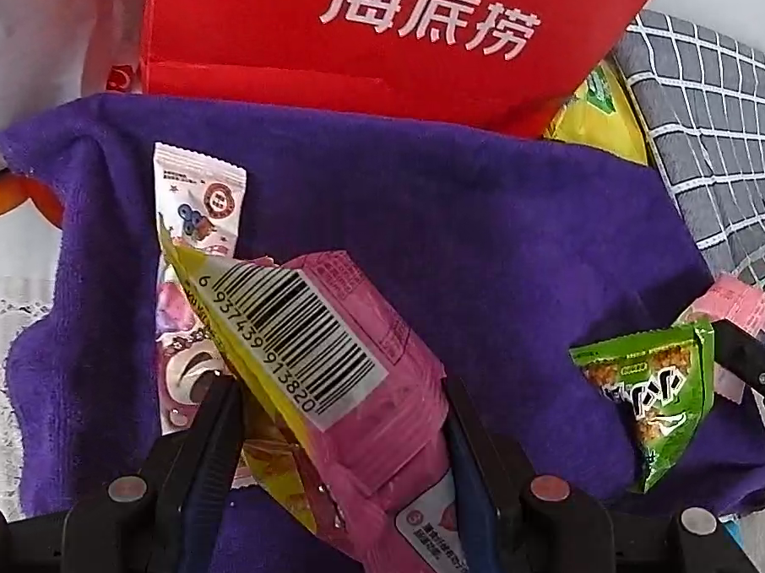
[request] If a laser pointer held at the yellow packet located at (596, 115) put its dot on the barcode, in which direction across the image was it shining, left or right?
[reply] Left
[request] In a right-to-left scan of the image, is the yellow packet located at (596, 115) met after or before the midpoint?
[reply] Before
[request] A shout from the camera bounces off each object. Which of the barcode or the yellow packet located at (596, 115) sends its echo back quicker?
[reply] The barcode
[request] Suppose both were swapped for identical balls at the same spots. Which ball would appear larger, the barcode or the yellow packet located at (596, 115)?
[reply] The barcode
